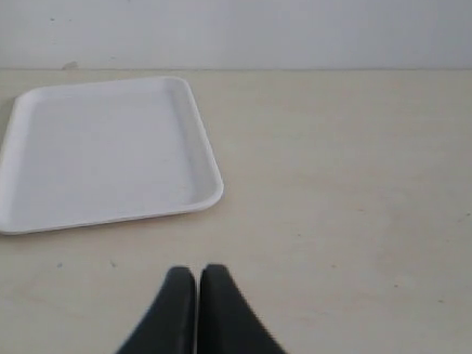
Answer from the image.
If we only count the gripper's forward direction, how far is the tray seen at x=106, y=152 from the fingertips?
Something like 390 mm.

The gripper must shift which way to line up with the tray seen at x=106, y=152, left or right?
It's left for the tray seen at x=106, y=152.

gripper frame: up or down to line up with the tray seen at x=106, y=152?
Move down.

